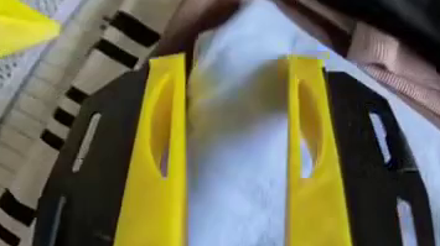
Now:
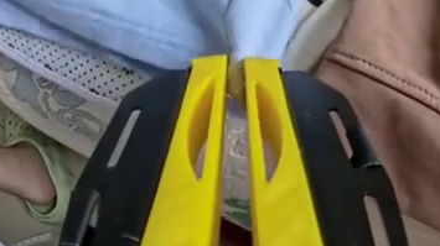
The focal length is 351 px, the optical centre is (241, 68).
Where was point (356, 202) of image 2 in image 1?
on the gripper
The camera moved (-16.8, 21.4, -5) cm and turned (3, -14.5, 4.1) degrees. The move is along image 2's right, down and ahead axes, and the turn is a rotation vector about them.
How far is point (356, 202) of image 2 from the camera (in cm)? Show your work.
In image 1: it moves with the camera, so can't triangulate
Depth by eye ≈ 7.1 cm
